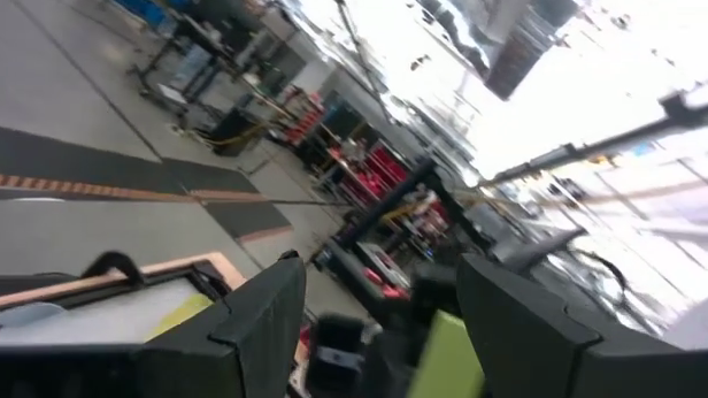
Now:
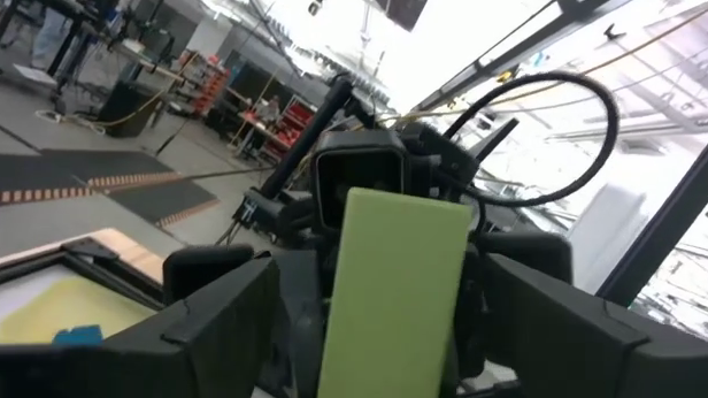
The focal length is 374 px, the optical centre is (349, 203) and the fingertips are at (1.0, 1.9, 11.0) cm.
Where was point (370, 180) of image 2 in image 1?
[442, 299]
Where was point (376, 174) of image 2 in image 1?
[445, 296]
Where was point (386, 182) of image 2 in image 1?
[451, 302]
